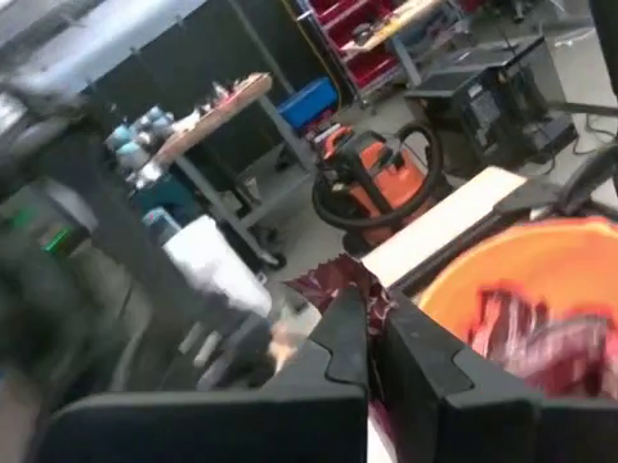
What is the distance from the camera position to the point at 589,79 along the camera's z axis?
2.012m

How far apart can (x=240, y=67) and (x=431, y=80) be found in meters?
2.297

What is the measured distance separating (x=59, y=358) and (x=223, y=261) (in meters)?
1.925

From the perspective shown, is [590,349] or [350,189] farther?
[350,189]

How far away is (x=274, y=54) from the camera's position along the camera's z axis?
377.5 centimetres

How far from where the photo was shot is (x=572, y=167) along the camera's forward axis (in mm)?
1576

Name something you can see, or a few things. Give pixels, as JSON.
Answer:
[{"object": "dark brown candy bar", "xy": [337, 279]}]

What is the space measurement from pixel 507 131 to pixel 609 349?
174.0 centimetres

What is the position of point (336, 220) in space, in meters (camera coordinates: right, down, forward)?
(0.131, -0.050, 1.928)

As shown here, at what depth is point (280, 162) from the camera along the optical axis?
299.3cm

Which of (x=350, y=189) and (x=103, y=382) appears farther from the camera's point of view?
(x=350, y=189)

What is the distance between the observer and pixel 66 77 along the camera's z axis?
12.689 ft

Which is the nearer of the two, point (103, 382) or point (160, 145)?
point (103, 382)

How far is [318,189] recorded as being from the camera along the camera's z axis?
203.0 centimetres

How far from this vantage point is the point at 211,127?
2.273 metres

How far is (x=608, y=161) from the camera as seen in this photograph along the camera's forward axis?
392 mm

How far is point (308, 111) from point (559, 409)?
360.7 cm

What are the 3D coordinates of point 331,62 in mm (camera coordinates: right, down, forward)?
(201, -1472, 3623)
